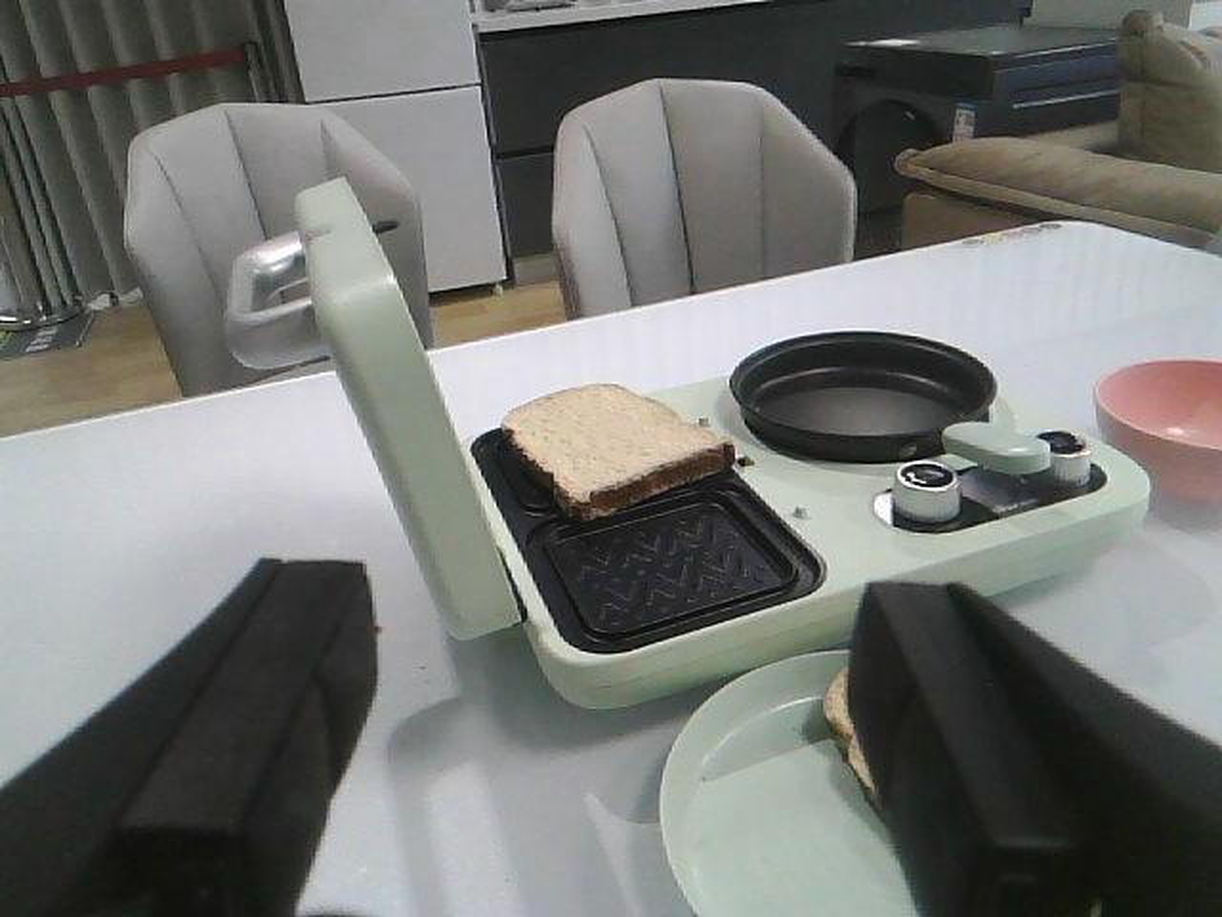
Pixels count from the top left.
<question>Of two statements, 'the pink bowl @ <1156, 409> is left of the centre' and 'the pink bowl @ <1156, 409> is right of the centre', which is false, the second or the first?</question>
<answer>the first</answer>
<question>The lid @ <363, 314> sits toward which compass direction, west or east, if this photo was taken with the camera level and looking south?</question>
<answer>east</answer>
<question>Would the lid be on the left or right hand side of a person facing the camera head-on?</question>
<answer>right</answer>
